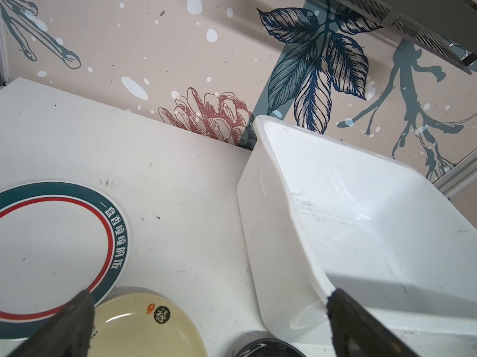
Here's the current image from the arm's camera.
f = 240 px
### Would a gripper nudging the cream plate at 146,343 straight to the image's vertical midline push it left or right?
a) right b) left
a

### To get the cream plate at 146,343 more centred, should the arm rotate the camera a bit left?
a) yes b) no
a

